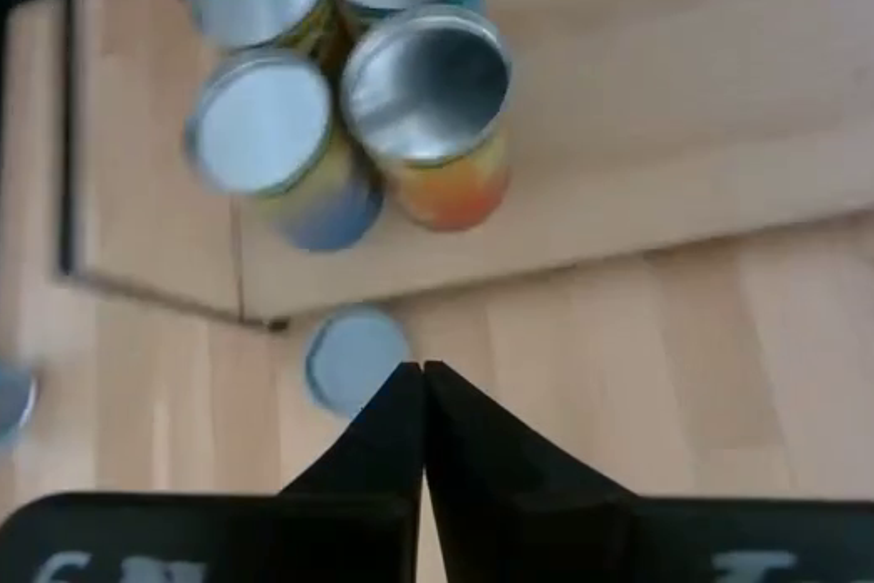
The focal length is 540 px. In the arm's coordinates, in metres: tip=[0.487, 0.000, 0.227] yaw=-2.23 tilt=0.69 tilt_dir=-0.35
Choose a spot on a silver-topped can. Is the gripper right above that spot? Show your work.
Silver-topped can: pixel (253, 14)
Spot straight below the gripper: (482, 431)
Offset right in the picture ≈ -0.080 m
Offset up in the picture ≈ 0.177 m
Picture right, in the arm's axes = (cos(yaw), sin(yaw)) = (cos(-2.23), sin(-2.23)) = (-0.612, -0.790)
Picture up, in the arm's axes = (-sin(yaw), cos(yaw)) = (0.790, -0.612)
Move = offset right × picture right + offset up × picture up = -0.080 × (-0.612, -0.790) + 0.177 × (0.790, -0.612) = (0.189, -0.045) m
Target = tip + move = (0.487, 0.000) + (0.189, -0.045) = (0.676, -0.045) m
Length of the move = √(0.189² + (-0.045)²) = 0.194 m
Lined up (within 0.02 m)? 0.194 ≥ 0.02, so no
